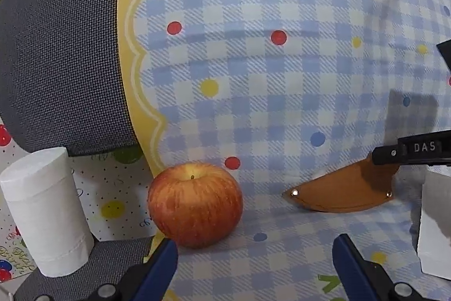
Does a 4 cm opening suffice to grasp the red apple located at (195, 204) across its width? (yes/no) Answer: no
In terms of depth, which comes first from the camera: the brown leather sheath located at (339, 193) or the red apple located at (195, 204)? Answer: the red apple
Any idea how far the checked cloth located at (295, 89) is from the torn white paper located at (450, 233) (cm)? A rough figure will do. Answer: about 21 cm
